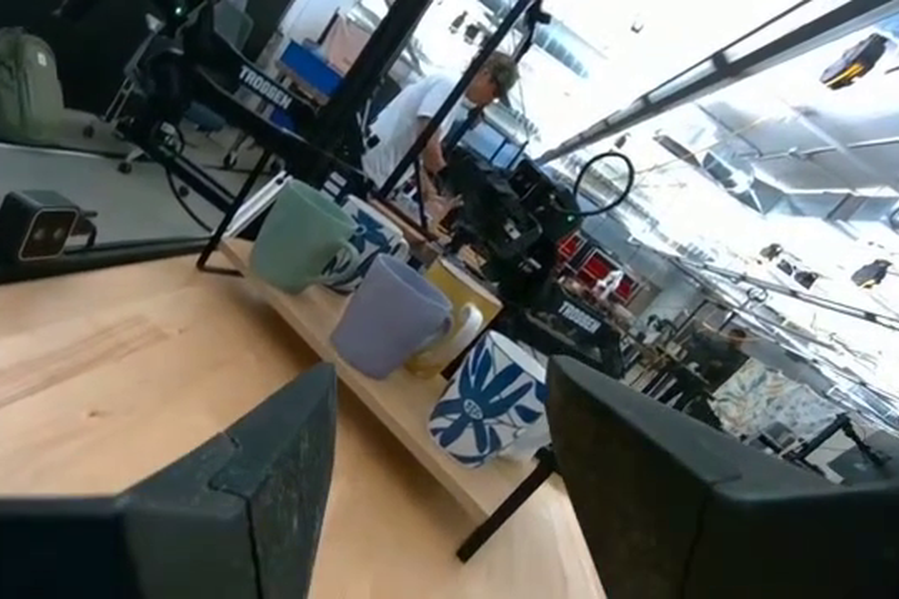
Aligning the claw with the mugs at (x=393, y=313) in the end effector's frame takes 0.2 inches right and 5.2 inches down.
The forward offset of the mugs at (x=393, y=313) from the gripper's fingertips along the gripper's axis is 14.4 inches.
